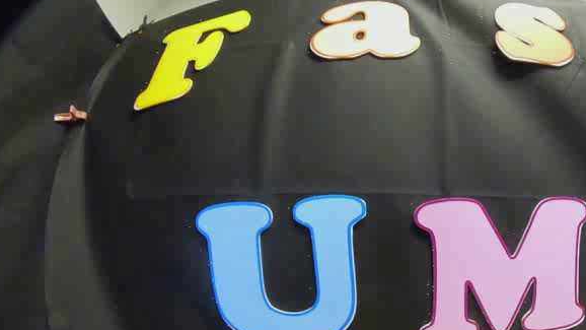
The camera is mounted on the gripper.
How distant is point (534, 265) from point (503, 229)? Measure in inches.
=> Approx. 4.1 inches
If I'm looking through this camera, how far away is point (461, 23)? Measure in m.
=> Approx. 0.629 meters
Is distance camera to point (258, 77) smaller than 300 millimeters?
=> Nope
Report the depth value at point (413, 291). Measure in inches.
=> Approx. 20.1 inches
